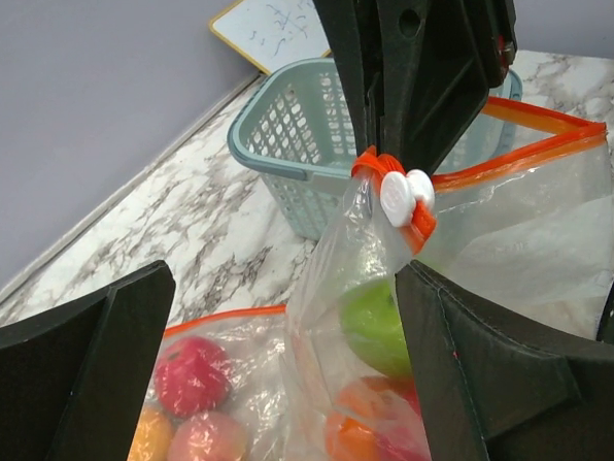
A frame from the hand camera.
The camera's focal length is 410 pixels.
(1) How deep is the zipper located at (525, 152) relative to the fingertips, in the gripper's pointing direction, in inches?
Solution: Approx. 2.3 in.
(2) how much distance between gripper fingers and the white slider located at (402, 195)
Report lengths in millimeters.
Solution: Approximately 54 mm.
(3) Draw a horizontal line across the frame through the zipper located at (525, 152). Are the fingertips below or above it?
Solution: The fingertips appear below the zipper located at (525, 152) in the frame.
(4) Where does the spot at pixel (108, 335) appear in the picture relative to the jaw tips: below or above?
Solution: The spot at pixel (108, 335) appears below the jaw tips in the picture.
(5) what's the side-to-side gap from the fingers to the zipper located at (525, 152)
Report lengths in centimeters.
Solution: Probably 10.9 cm to the right.
